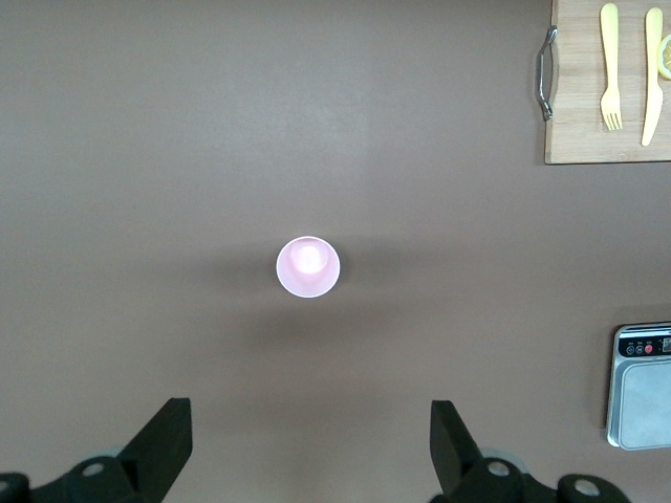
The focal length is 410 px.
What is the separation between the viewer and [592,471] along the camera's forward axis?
26.33 inches

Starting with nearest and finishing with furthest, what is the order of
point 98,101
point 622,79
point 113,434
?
point 98,101 < point 622,79 < point 113,434

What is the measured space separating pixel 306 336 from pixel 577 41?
0.558 meters

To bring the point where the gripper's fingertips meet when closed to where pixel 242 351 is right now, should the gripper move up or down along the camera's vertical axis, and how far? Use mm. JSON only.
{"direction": "down", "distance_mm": 78}

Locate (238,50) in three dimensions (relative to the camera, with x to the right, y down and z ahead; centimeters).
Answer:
(-13.0, -26.5, 52.2)

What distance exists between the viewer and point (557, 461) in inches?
26.04

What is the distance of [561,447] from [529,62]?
1.961ft

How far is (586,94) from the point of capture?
1.850ft

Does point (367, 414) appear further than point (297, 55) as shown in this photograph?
Yes

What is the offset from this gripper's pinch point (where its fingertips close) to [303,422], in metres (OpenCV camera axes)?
(-0.043, 0.193, 0.454)

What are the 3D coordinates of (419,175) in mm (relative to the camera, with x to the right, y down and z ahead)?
(113, -112, 567)

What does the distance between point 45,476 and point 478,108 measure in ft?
2.712

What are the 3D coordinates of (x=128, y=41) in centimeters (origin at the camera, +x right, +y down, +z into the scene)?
(-26.7, -27.2, 51.1)

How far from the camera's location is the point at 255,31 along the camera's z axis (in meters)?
0.520

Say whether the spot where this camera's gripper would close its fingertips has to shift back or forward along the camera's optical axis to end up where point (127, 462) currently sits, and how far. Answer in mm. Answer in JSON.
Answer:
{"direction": "back", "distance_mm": 51}

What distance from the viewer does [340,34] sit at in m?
0.527

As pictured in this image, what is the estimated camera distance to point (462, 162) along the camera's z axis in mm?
568

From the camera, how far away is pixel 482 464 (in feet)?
0.343

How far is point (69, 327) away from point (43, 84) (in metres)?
0.325

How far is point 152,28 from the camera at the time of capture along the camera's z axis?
20.08 inches

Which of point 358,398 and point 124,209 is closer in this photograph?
point 124,209

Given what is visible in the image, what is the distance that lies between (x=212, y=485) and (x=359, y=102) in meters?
0.613

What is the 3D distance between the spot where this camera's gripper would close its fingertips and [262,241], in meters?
0.424

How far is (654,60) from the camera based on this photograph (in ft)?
1.842

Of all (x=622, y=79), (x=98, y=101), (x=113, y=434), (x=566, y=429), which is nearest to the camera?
(x=98, y=101)

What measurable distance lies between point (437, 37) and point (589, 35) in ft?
0.696

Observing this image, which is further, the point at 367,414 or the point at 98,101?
the point at 367,414
